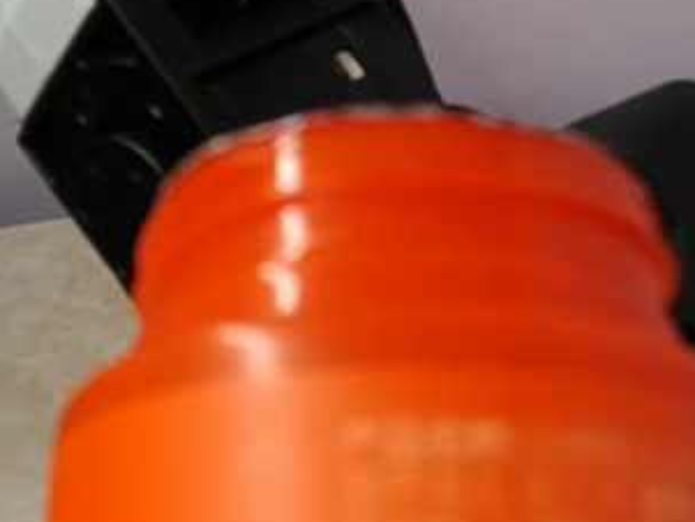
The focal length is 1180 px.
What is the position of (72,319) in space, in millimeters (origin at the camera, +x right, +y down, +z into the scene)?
(-149, 32, 631)

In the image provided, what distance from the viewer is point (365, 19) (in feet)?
0.844

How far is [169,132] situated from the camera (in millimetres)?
228

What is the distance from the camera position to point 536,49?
0.801 meters

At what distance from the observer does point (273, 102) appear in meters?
0.231

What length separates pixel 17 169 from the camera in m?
0.772

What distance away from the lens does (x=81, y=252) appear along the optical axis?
697mm

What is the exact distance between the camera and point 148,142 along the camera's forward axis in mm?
232

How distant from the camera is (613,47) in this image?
0.812 metres

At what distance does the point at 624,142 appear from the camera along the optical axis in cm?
18.5

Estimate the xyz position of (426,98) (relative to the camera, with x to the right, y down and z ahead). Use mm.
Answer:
(17, -36, 257)

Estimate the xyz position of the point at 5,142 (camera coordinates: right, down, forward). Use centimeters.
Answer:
(-22.5, -7.8, 76.0)
